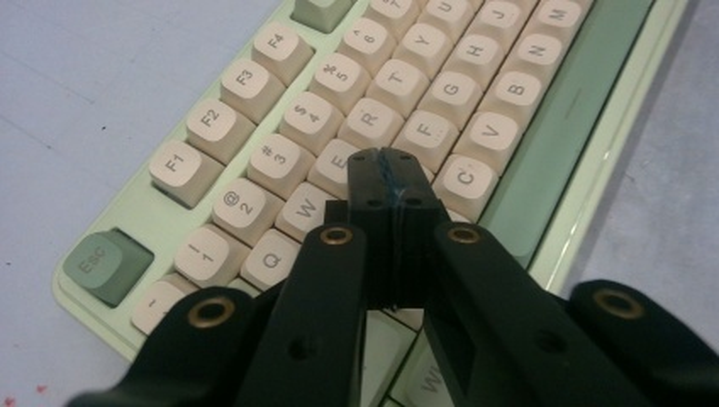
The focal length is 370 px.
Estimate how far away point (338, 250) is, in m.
0.071
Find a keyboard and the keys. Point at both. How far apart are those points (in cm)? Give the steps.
Keyboard: at (585, 109), depth ≈ 11.8 cm
Keys: at (424, 134), depth ≈ 12.0 cm
Difference in the image plane ≈ 5.3 cm
Depth difference = 12.0 − 11.8 = 0.2 cm
Distance = √(difference in the image plane² + depth difference²) = √(5.3² + 0.2²) = 5.3 cm
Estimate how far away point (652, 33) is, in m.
0.134
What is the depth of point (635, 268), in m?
0.124
